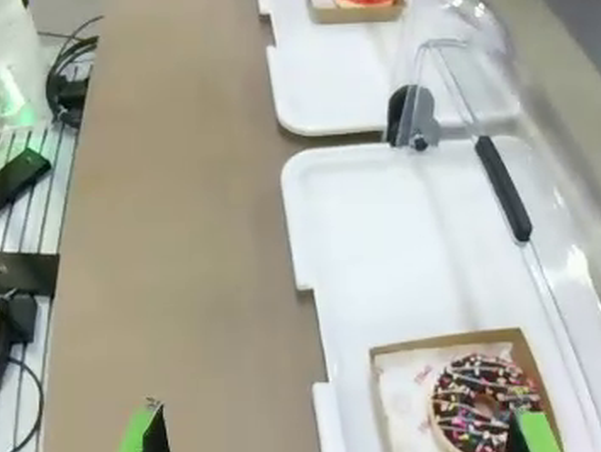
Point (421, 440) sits 18.8 in from the camera.
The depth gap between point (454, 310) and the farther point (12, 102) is 15.4 in.
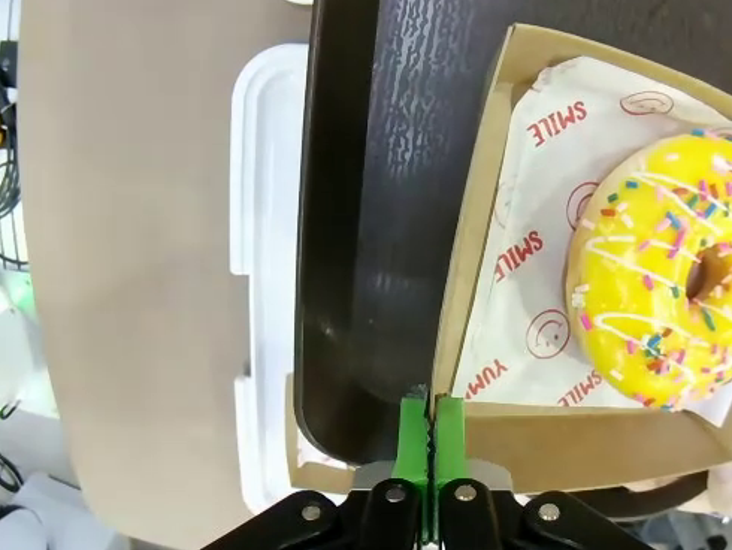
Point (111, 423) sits 21.2 in from the camera.
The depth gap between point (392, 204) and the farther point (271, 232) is 8.3 in.
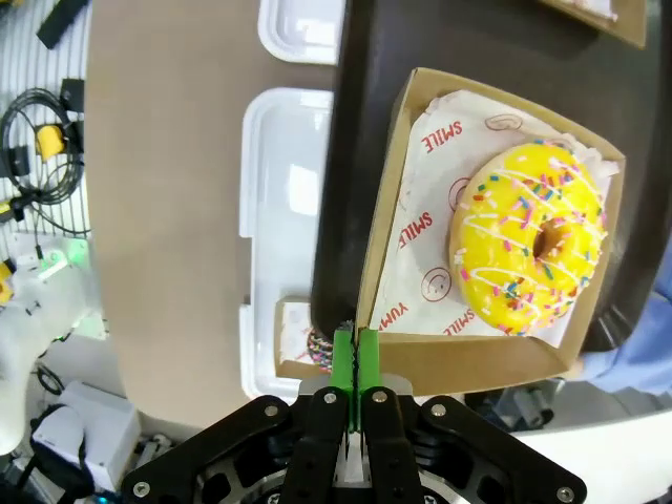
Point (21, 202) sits 22.2 in from the camera.
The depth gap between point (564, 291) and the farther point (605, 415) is 22.8 in.
